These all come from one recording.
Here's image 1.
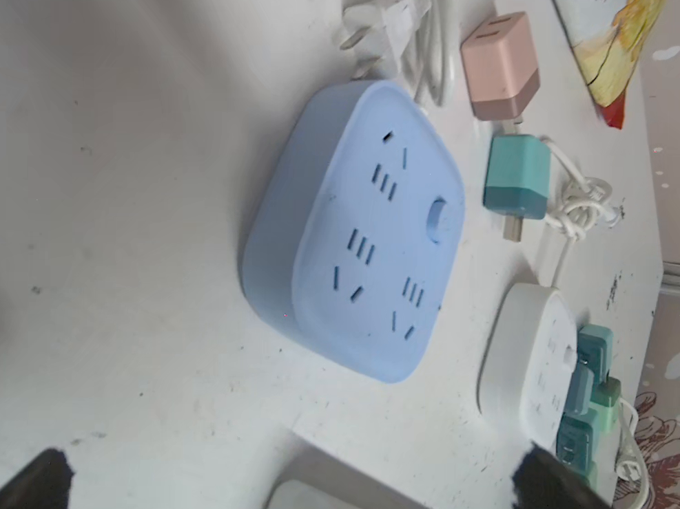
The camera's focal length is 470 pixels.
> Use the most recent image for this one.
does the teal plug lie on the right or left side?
Right.
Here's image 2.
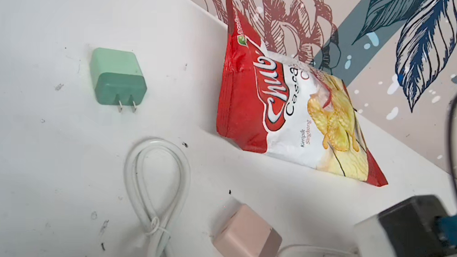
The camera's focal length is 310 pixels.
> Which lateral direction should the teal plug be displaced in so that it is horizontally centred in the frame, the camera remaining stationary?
Right.
